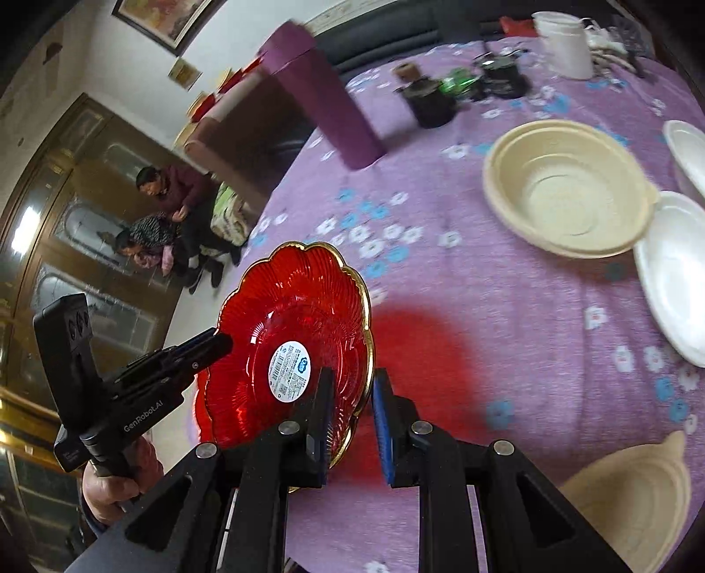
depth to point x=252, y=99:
107 centimeters
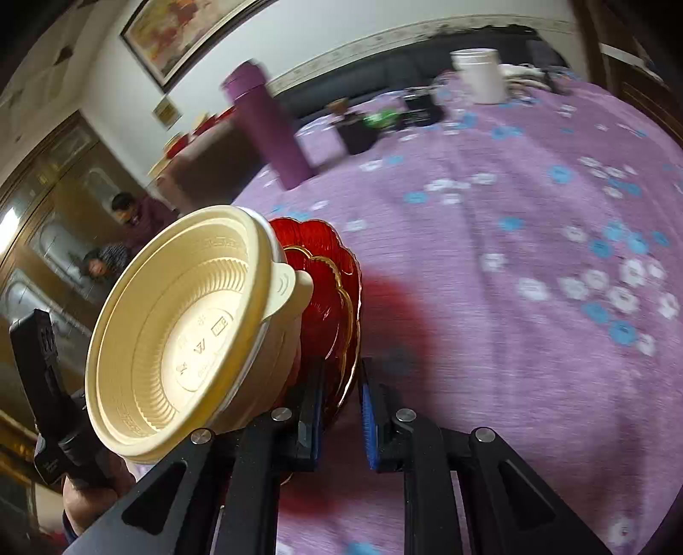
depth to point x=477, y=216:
20 centimeters
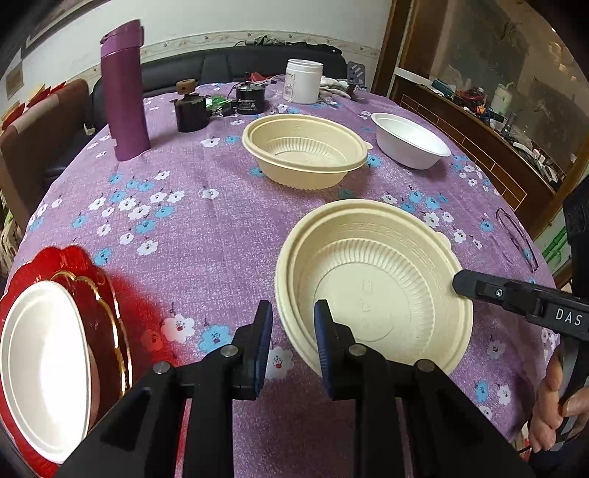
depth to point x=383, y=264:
18 centimeters
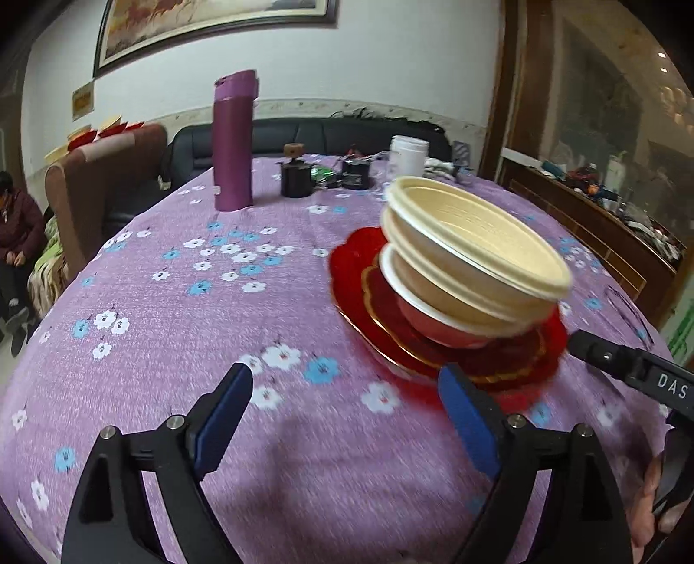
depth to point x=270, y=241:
30 centimeters
